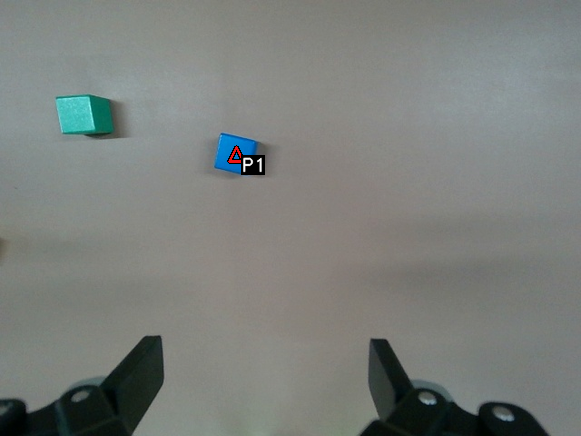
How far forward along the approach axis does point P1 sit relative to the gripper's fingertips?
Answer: around 13.5 inches
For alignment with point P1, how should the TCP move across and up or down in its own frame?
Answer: left 2.5 inches and up 4.4 inches
